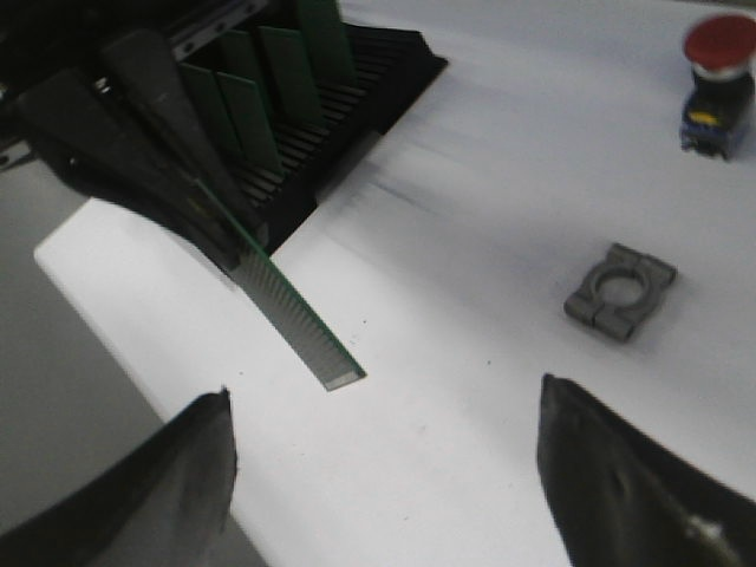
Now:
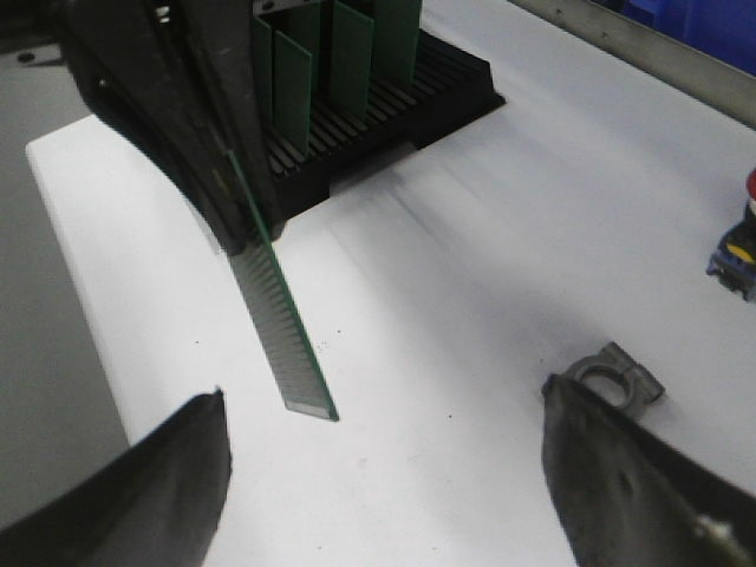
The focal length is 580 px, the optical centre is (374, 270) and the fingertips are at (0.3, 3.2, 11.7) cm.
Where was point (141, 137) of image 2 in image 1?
[120, 195]
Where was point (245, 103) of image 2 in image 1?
[195, 134]
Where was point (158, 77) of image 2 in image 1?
[115, 138]
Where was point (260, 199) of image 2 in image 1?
[236, 211]
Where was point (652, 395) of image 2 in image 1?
[667, 278]
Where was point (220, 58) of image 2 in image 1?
[160, 104]
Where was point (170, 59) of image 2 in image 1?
[120, 120]
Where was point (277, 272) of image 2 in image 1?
[279, 274]
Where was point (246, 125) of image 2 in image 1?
[202, 153]
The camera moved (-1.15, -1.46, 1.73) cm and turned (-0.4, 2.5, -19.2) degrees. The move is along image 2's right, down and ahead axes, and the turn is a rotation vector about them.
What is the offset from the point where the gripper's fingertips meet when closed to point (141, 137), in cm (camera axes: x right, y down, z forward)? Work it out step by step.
Match in image 1: (120, 195)
Lens distortion: small
Corrected for the turn = (120, 195) rotated by (0.4, -2.5, 19.2) degrees = (130, 104)
Parallax in y = 104 − 137 = -33 px
Pixels from centre = 104 − 270 = -166 px
Depth = (focal length × move down − pixels from centre × move ahead) ÷ parallax = (580 × (-1.46) − (-166) × 1.73) ÷ (-33) = (-846.8 − (-287.18)) ÷ (-33) = -559.62 ÷ (-33) = 17.0 cm
Right of the camera = (x − centre x) × depth ÷ focal length = (141 − 374) × 17.0 ÷ 580 = -6.8 cm
Down from the camera = (y − centre y) × depth ÷ focal length = (137 − 270) × 17.0 ÷ 580 = -3.9 cm
From the fingertips = (right, down, depth) − fingertips = (-6.8, -3.9, 17.0) − (0.3, 3.2, 11.7) = (-7.1, -7.1, 5.3) cm
Would closing now pinch that exact spot? no
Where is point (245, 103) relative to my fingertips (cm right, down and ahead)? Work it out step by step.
Match in image 1: (195, 134)
Lens distortion: small
Corrected for the turn = (195, 134) rotated by (0.4, -2.5, 19.2) degrees = (224, 72)
Parallax in y = 72 − 103 = -31 px
Pixels from centre = 72 − 270 = -198 px
Depth = (focal length × move down − pixels from centre × move ahead) ÷ parallax = (580 × (-1.46) − (-198) × 1.73) ÷ (-31) = (-846.8 − (-342.54)) ÷ (-31) = -504.26 ÷ (-31) = 16.3 cm
Right of the camera = (x − centre x) × depth ÷ focal length = (245 − 374) × 16.3 ÷ 580 = -3.6 cm
Down from the camera = (y − centre y) × depth ÷ focal length = (103 − 270) × 16.3 ÷ 580 = -4.7 cm
From the fingertips = (right, down, depth) − fingertips = (-3.6, -4.7, 16.3) − (0.3, 3.2, 11.7) = (-3.9, -7.9, 4.6) cm
Would closing now pinch that exact spot? no
